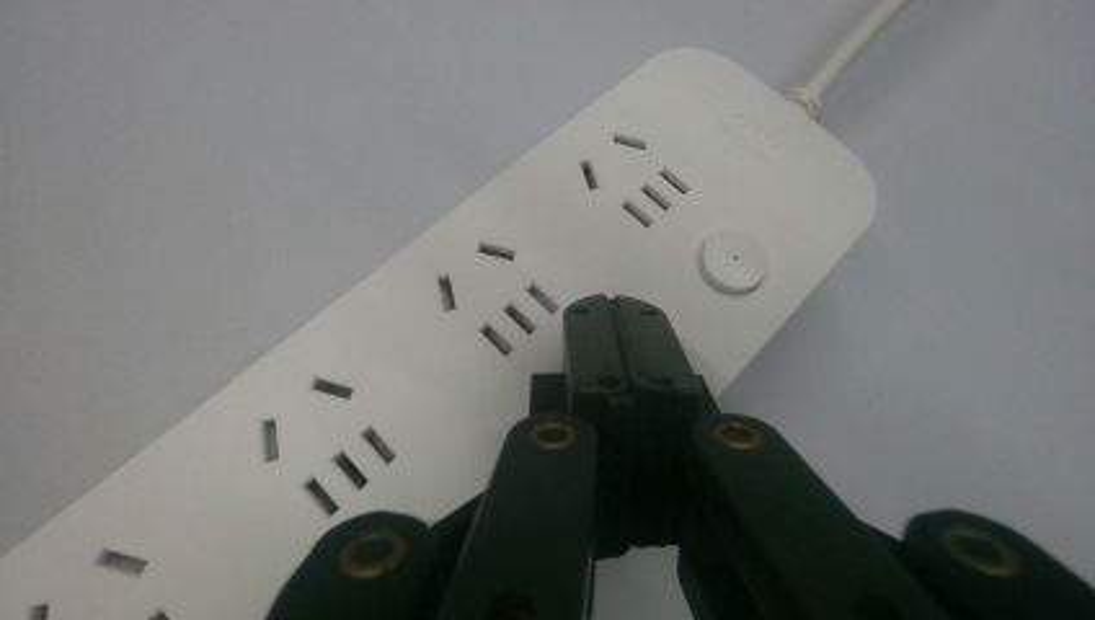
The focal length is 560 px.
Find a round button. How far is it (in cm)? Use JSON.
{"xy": [729, 259], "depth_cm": 11.9}
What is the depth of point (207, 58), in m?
0.171
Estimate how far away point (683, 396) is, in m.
0.074
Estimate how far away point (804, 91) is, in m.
0.150
